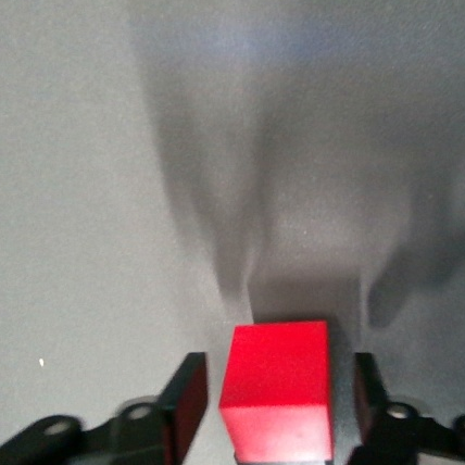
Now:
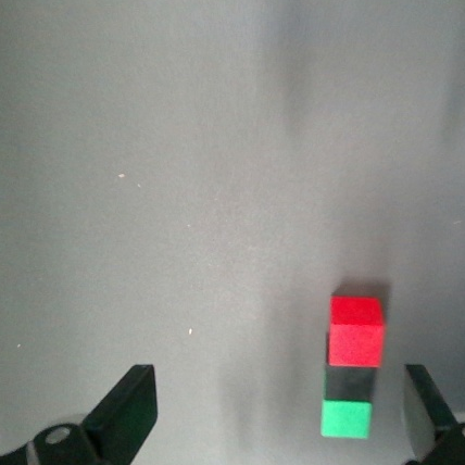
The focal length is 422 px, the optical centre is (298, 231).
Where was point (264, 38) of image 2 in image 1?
out of view
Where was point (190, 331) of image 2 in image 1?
[41, 363]
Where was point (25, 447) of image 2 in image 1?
on the gripper
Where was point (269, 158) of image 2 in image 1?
[66, 25]
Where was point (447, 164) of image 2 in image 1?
out of view
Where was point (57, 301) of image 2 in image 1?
out of view
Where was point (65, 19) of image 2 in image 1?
out of view
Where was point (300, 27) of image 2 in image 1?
out of view
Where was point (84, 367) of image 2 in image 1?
out of view
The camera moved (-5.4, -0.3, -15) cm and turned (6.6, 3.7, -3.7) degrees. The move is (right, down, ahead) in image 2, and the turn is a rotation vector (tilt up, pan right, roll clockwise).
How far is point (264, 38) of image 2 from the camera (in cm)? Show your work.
Match in image 1: out of view, so can't triangulate
Depth by eye ≈ 24.6 cm
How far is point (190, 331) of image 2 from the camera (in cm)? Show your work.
Match in image 1: (41, 363)
Lens distortion: small
Corrected for the turn = (41, 363) rotated by (-6.6, -3.7, 3.7) degrees = (-21, 406)
Shift in x = -21 - 190 = -211 px
Pixels from centre = -21 - 298 = -319 px
Depth = (focal length · move right - pixels from centre · move ahead) / shift = (422 · (-5.4) - (-319) · (-15)) / (-211) = (-2278.8 - 4785) / (-211) = -7063.8 / (-211) = 33.5 cm
